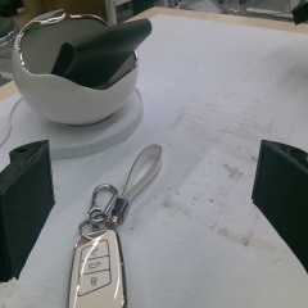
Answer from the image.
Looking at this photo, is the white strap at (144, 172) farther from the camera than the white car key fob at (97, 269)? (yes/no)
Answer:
yes
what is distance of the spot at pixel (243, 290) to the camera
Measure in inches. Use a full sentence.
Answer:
In camera coordinates, the spot at pixel (243, 290) has a depth of 7.7 in.
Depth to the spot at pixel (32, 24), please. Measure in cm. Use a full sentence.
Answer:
The spot at pixel (32, 24) lies at roughly 27.6 cm from the camera.
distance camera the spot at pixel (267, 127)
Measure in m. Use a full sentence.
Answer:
The estimated depth of the spot at pixel (267, 127) from the camera is 0.333 m.
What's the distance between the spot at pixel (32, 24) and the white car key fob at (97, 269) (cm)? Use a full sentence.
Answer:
The distance of the spot at pixel (32, 24) from the white car key fob at (97, 269) is about 24.6 cm.
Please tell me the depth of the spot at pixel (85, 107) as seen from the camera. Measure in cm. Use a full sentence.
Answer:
The camera is separated from the spot at pixel (85, 107) by 27.0 cm.
